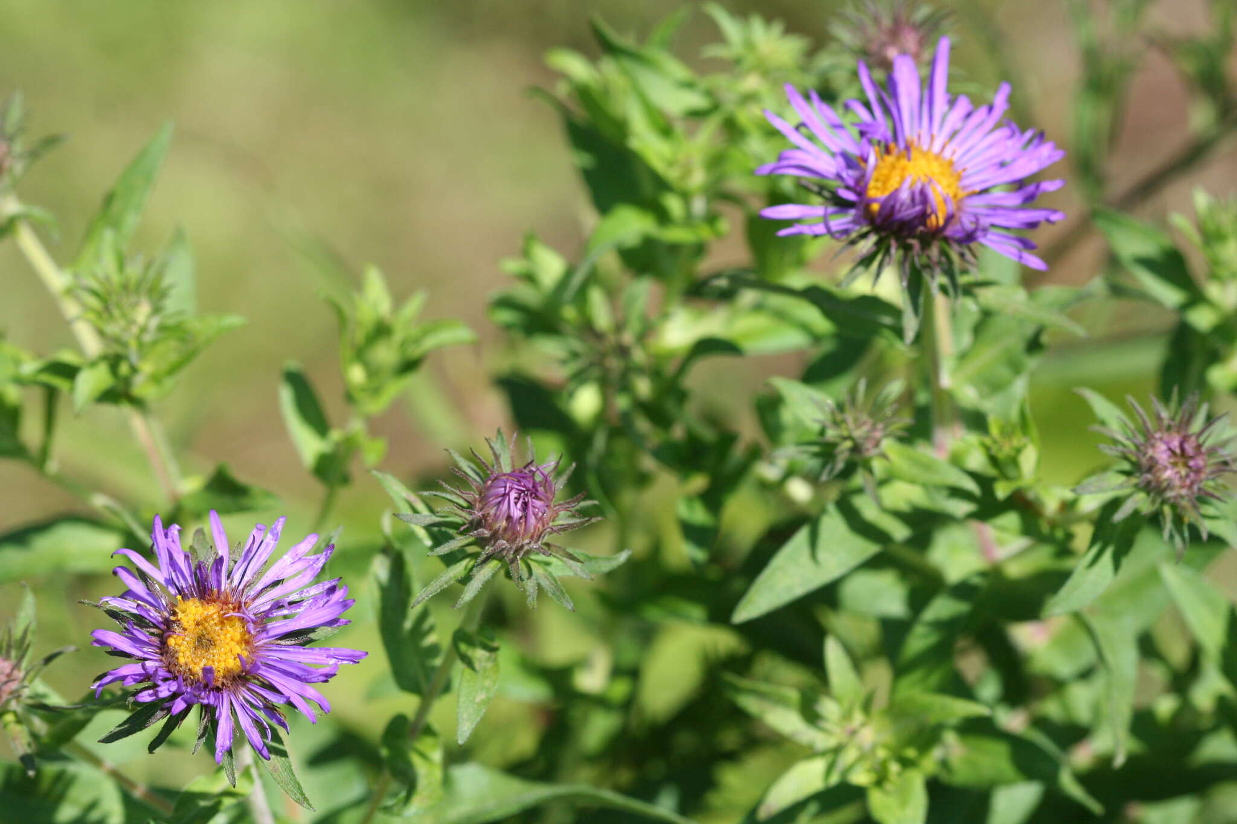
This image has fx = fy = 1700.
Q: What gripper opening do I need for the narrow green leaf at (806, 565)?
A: 0.7 cm
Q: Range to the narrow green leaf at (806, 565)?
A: 21.7 cm
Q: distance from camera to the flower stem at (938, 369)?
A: 22.4 cm
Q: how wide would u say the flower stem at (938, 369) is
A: 0.3 cm
